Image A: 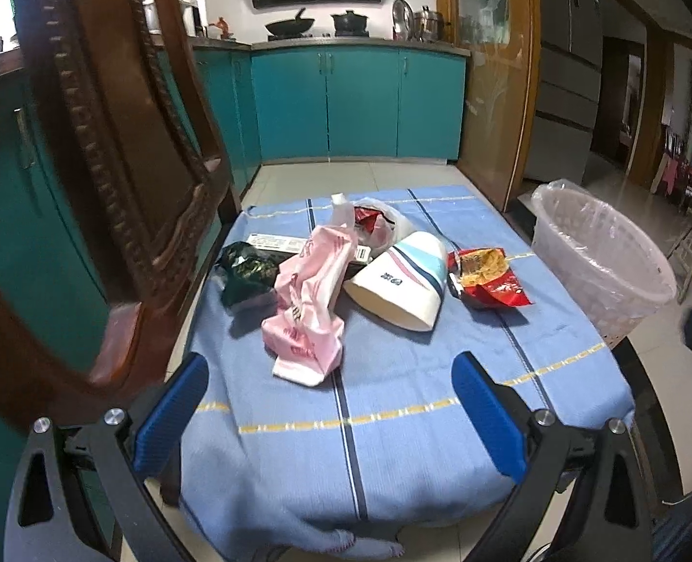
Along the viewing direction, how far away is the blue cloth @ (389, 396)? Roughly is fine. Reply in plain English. Approximately 21 cm.
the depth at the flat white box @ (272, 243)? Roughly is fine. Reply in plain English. The flat white box @ (272, 243) sits about 31 cm away.
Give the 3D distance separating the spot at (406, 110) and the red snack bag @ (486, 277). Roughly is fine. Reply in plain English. 164 cm or so.
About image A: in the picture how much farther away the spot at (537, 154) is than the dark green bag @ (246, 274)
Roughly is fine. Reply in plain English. Just about 127 cm.
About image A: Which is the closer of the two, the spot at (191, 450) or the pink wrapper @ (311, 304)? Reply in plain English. the spot at (191, 450)
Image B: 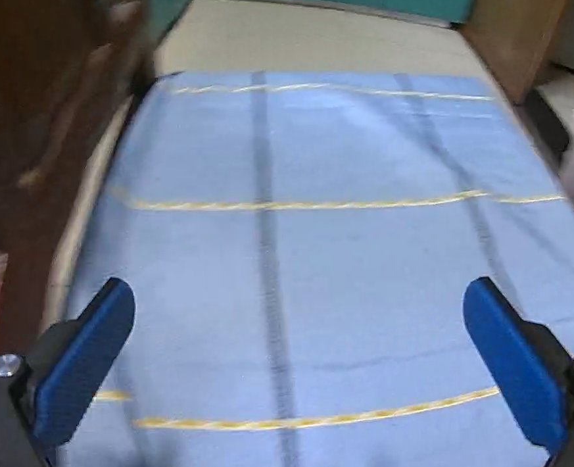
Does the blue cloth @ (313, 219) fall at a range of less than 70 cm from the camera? Yep
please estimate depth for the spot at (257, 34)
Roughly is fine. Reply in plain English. 138 cm.
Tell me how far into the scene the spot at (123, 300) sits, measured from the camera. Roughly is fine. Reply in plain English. The spot at (123, 300) sits about 11 cm away.
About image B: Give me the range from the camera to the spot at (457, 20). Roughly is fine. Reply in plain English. It's 158 cm away.
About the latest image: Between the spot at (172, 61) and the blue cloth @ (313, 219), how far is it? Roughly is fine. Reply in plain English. Just about 114 cm.
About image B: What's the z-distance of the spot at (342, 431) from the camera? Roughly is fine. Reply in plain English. It's roughly 20 cm from the lens.
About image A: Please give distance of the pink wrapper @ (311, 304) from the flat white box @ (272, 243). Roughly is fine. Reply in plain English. About 12 cm apart.
